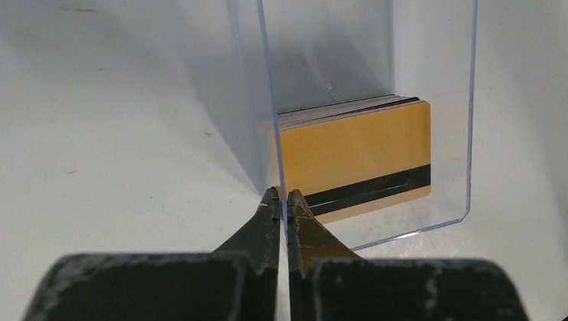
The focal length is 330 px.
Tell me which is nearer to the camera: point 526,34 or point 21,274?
point 21,274

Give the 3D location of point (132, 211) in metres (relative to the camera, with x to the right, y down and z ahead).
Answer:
(-0.084, 0.028, 0.184)

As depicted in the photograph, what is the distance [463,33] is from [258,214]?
0.181 metres

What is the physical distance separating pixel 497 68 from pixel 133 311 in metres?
0.255

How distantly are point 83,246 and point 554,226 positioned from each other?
357mm

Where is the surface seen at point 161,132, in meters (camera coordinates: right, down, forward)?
(-0.065, -0.015, 0.176)

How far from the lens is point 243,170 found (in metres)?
0.193

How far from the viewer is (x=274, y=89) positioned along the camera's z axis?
0.182 meters

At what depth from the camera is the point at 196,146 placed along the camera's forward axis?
182 mm

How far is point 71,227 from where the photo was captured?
0.587 ft

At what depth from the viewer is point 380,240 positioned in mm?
234

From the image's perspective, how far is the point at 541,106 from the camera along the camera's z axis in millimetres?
235

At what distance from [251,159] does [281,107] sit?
35 millimetres

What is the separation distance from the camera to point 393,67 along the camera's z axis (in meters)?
0.197

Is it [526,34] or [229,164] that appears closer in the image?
[229,164]

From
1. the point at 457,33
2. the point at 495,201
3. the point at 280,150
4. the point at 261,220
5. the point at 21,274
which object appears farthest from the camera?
the point at 495,201

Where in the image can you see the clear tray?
(362, 39)

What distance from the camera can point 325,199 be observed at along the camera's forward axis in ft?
0.554
